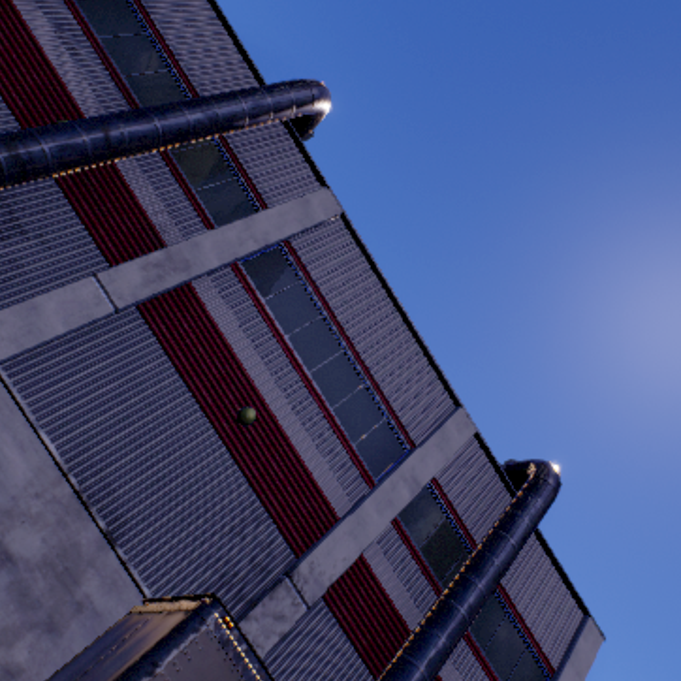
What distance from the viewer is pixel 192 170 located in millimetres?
16524

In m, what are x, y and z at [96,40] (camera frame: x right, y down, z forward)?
(-6.17, -7.76, 16.00)

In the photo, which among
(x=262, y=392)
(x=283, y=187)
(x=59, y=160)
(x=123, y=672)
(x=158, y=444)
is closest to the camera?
(x=123, y=672)

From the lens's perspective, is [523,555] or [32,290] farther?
[523,555]

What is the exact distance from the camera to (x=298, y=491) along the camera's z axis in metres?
15.2

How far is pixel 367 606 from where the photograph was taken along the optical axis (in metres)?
15.3

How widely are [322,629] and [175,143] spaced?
11897 mm

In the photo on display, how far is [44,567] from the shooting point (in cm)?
1215

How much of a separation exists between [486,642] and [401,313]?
9750 mm

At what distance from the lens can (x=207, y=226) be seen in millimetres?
16103

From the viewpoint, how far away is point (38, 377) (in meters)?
13.0

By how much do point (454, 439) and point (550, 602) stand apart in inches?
238

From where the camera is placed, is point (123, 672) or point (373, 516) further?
point (373, 516)

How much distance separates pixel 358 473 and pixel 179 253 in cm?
726

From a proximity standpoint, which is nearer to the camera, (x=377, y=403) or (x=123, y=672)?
(x=123, y=672)

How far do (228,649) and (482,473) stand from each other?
543 inches

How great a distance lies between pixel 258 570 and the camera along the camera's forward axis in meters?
14.2

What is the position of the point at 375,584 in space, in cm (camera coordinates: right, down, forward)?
(97, 613, 1560)

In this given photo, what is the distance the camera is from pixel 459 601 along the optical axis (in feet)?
47.9

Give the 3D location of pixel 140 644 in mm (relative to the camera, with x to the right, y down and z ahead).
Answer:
(-1904, 2943, 6329)

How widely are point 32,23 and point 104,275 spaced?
21.9 ft

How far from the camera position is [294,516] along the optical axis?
1500 cm

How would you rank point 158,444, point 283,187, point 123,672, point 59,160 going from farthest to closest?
point 283,187, point 158,444, point 59,160, point 123,672
